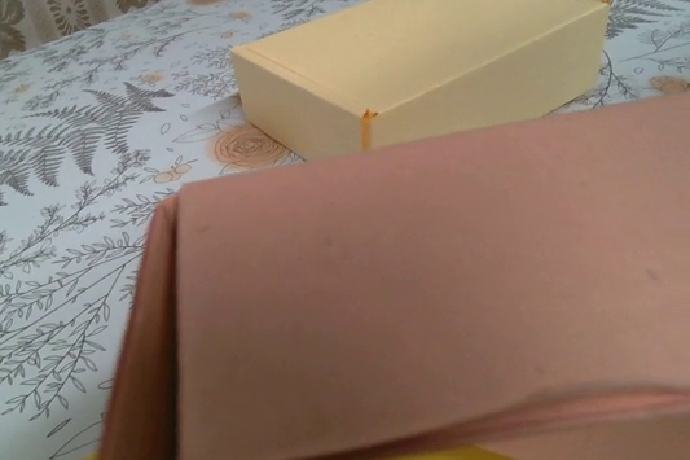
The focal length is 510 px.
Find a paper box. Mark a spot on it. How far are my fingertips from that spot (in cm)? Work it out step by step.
Where the fingertips would meet: pixel (291, 433), depth: about 9.4 cm
Paper box: pixel (460, 52), depth: about 21.4 cm
Ahead = object depth - fingertip depth = 21.4 - 9.4 = 12.0 cm
Right of the fingertips: about 7.5 cm
Down from the fingertips: about -11.8 cm
Distance = sqrt(ahead^2 + right^2 + down^2) = sqrt(12.0^2 + 7.5^2 + (-11.8)^2) = 18.4 cm
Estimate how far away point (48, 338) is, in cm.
17.8
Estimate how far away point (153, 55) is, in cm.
36.9
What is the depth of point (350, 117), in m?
0.191
